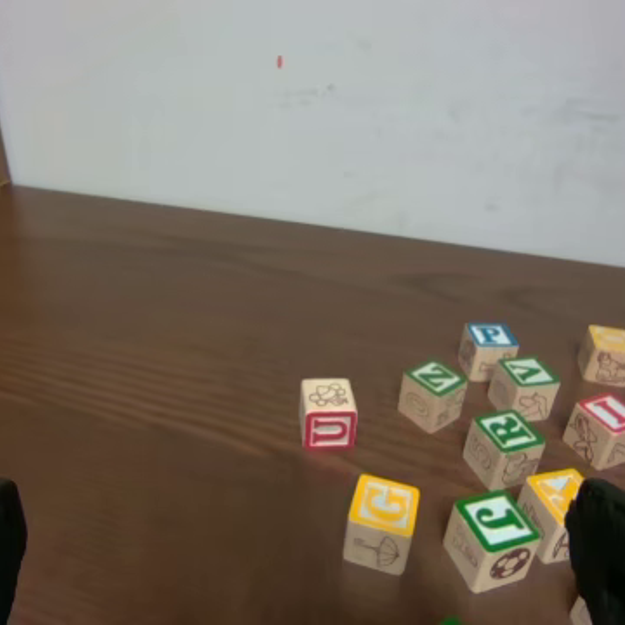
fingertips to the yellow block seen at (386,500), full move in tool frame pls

Shift 45 millimetres to the right, 125 millimetres down and 130 millimetres forward.

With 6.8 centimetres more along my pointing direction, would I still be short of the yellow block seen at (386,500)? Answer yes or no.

Yes

